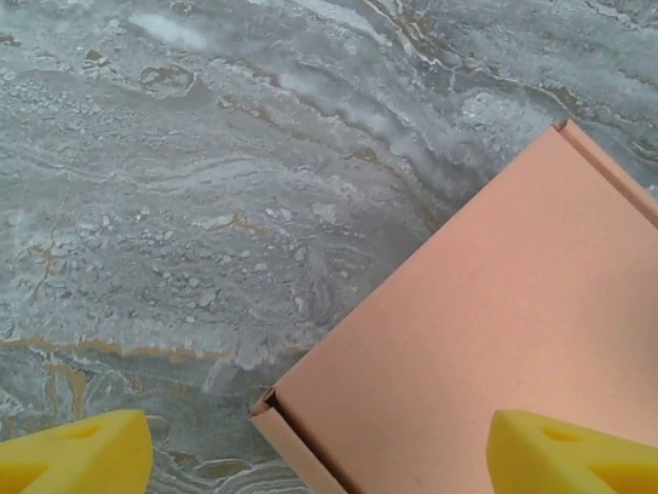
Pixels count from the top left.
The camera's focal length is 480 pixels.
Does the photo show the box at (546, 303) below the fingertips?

no

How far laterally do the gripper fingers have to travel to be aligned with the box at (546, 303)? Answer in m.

0.071 meters right

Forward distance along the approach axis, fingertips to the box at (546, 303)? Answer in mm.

59 millimeters

